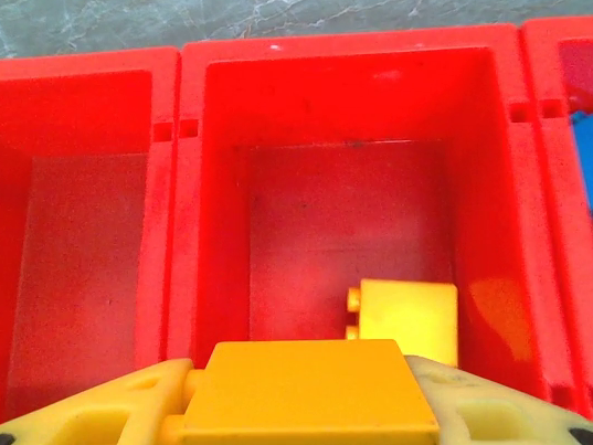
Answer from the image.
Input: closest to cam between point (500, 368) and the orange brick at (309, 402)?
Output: The orange brick at (309, 402)
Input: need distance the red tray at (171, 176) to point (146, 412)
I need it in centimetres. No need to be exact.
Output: 9 cm
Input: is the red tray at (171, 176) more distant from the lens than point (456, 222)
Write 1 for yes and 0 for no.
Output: 0
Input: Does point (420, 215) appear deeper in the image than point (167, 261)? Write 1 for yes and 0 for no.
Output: 1
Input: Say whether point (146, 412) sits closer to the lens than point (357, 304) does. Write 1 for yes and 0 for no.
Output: 1
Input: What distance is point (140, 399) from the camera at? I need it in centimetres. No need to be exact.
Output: 7 cm
